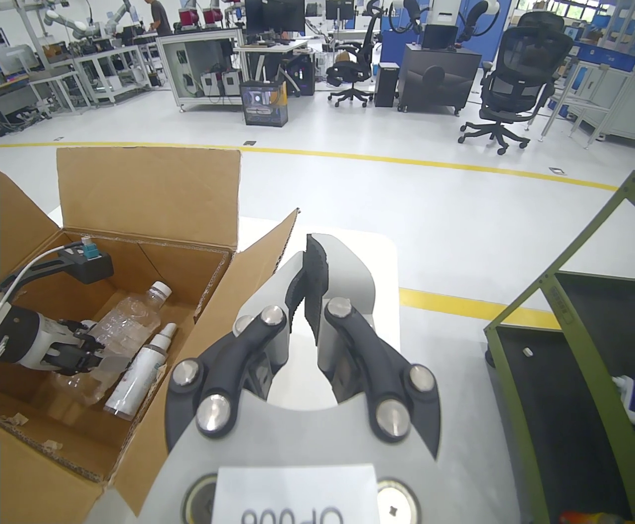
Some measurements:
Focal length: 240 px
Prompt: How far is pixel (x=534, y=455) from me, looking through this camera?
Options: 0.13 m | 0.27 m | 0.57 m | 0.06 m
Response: 0.57 m

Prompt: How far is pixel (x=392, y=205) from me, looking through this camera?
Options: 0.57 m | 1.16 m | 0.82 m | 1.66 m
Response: 1.66 m

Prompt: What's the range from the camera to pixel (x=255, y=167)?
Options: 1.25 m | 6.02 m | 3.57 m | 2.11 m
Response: 2.11 m

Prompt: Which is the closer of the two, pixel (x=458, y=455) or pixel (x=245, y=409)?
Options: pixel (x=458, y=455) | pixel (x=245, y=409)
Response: pixel (x=245, y=409)

